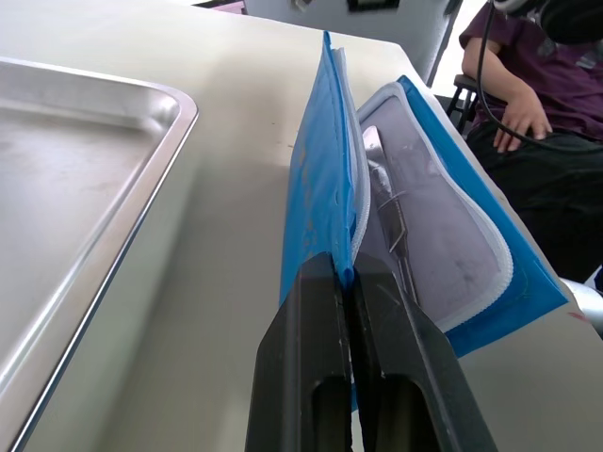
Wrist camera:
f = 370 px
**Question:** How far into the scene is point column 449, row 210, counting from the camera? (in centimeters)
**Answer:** Close to 12.2 centimeters.

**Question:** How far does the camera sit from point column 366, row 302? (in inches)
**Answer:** About 2.7 inches from the camera.

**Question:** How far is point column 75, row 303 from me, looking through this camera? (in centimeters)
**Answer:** Around 12.3 centimeters.

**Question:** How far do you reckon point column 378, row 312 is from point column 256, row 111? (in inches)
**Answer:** approx 11.3 inches

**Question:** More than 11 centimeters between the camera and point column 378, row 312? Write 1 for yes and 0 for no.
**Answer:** 0

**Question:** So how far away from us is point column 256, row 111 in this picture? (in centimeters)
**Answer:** That's 32.4 centimeters.

